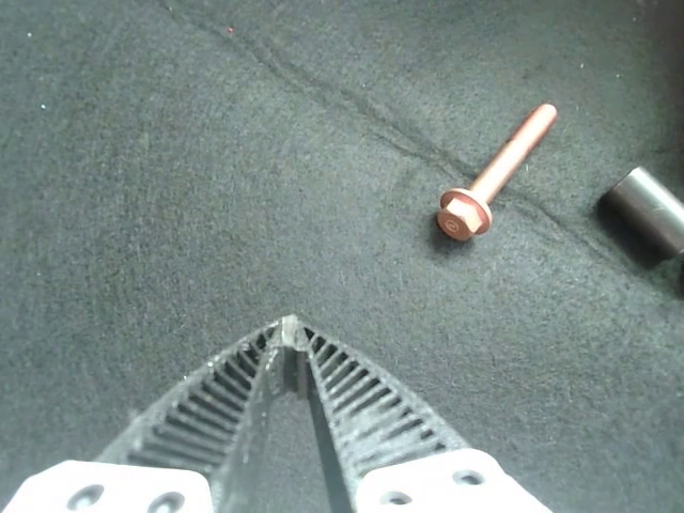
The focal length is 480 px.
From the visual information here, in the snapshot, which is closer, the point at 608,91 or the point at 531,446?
the point at 531,446

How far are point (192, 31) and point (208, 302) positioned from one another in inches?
4.39

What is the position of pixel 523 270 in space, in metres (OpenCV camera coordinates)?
(0.067, 0.007, 0.170)

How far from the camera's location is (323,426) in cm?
9.5

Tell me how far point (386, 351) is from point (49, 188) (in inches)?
4.99

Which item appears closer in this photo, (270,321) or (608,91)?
(270,321)

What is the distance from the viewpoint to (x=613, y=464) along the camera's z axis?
150mm

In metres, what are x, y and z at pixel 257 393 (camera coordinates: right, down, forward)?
(-0.015, 0.029, 0.098)

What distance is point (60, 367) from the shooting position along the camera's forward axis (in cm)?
14.8

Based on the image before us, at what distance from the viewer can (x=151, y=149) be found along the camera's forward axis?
175 millimetres

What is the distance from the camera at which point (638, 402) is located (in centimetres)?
15.8

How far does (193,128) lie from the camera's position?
0.179 m

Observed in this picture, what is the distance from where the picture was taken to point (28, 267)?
0.158m

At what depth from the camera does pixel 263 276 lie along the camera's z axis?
0.532 feet

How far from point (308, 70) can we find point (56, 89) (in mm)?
94

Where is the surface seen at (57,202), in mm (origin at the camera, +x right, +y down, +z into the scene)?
(-94, -16, 166)

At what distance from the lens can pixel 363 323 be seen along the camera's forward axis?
0.523 ft

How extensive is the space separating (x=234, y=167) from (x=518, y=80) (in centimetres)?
12.0

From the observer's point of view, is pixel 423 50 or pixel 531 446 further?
pixel 423 50

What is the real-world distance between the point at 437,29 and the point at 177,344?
0.162 metres
